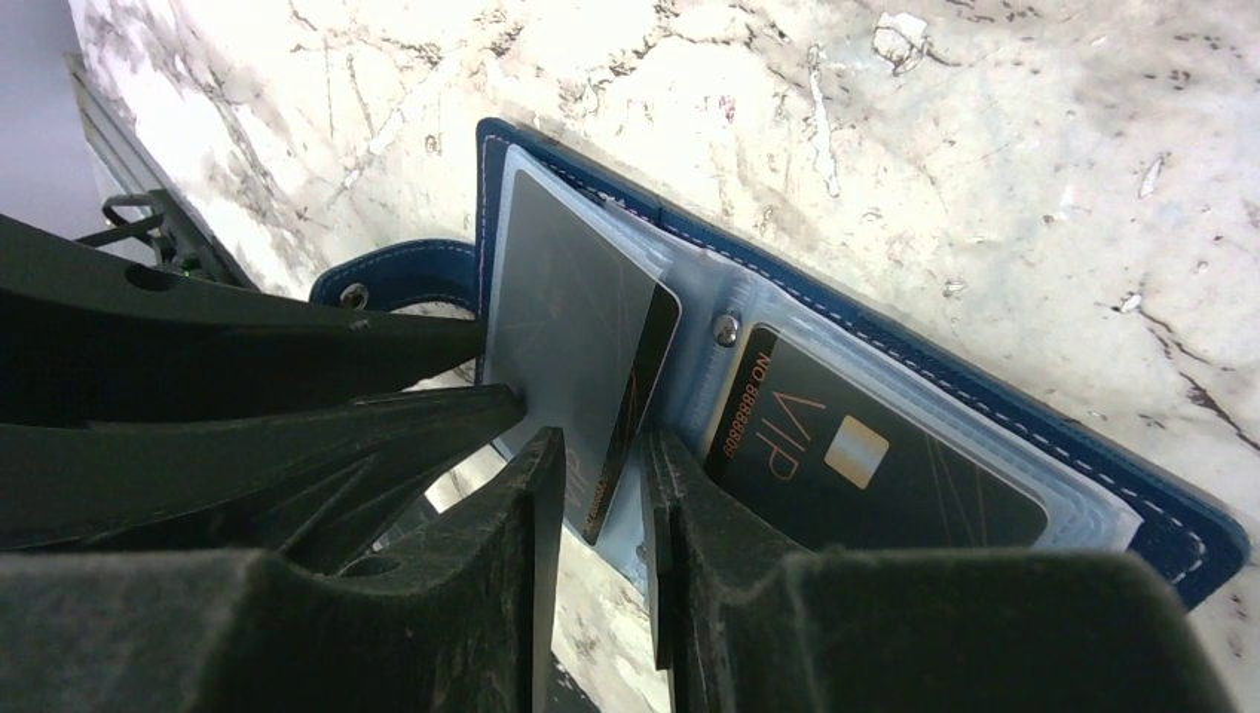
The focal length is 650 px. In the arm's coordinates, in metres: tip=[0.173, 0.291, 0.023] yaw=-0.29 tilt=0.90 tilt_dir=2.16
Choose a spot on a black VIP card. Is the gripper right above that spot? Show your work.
Black VIP card: pixel (841, 474)
Where the gripper would land: (617, 434)
Gap right in the image ≈ 0.054 m
Gap up in the image ≈ 0.010 m, after correcting for the viewing angle (in raw pixels, the point is below the landing spot)
Image right, in the arm's axes = (cos(yaw), sin(yaw)) = (cos(-0.29), sin(-0.29)) = (0.958, -0.286)
Image up, in the arm's axes = (-sin(yaw), cos(yaw)) = (0.286, 0.958)
Move = gap right × image right + gap up × image up = 0.054 × (0.958, -0.286) + 0.010 × (0.286, 0.958) = (0.055, -0.006) m
New position = tip + move = (0.173, 0.291) + (0.055, -0.006) = (0.228, 0.285) m
Length of the move = √(0.055² + (-0.006)²) = 0.055 m
Lined up (within 0.02 m)? 0.055 ≥ 0.02, so no
